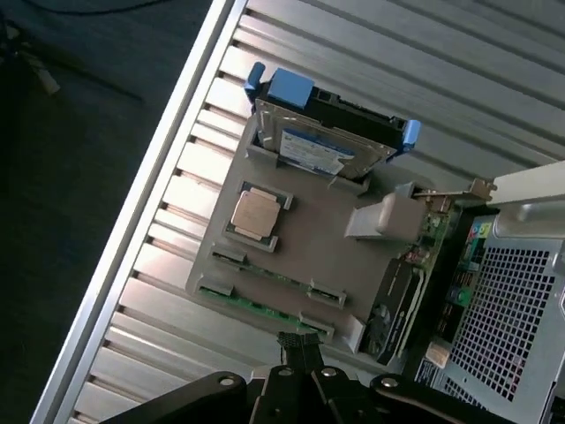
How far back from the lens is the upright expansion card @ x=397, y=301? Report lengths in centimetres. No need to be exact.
31
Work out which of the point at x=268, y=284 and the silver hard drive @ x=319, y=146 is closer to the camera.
silver hard drive @ x=319, y=146
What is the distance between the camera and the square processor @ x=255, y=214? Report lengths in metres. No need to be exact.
0.36
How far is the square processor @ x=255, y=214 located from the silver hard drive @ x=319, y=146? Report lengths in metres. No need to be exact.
0.11
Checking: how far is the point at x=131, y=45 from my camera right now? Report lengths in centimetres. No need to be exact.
128
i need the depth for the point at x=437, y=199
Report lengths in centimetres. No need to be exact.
31
